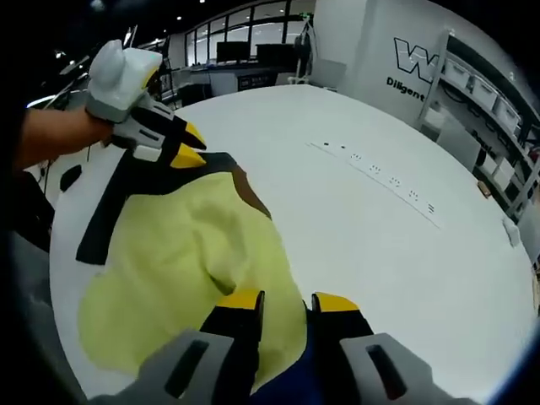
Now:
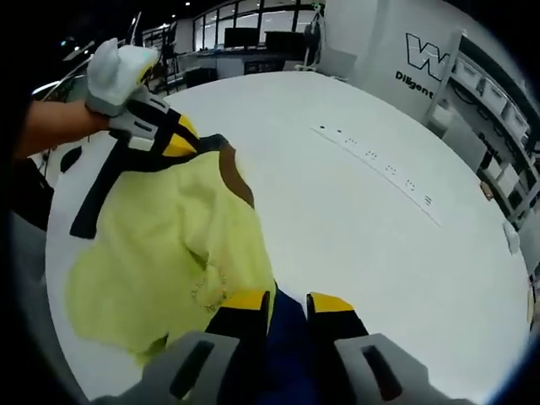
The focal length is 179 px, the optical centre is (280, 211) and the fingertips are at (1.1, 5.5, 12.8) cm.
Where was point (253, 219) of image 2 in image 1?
[273, 242]
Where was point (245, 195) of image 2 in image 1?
[264, 210]
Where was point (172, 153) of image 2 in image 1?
[181, 164]
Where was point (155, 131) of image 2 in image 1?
[162, 140]
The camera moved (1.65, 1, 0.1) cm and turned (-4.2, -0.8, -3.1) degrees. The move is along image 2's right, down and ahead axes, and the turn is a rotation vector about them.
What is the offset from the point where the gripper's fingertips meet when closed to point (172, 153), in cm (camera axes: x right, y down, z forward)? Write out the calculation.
Same point in image 1: (181, 164)
Lens distortion: too large to triangulate
Depth by eye ~ 18.6 cm
Right of the camera ~ -13.6 cm
Down from the camera ~ -7.4 cm
Offset = (right, down, depth) - fingertips = (-13.6, -7.4, 18.6) - (1.1, 5.5, 12.8) = (-14.7, -12.9, 5.8) cm
Between the fingers? no
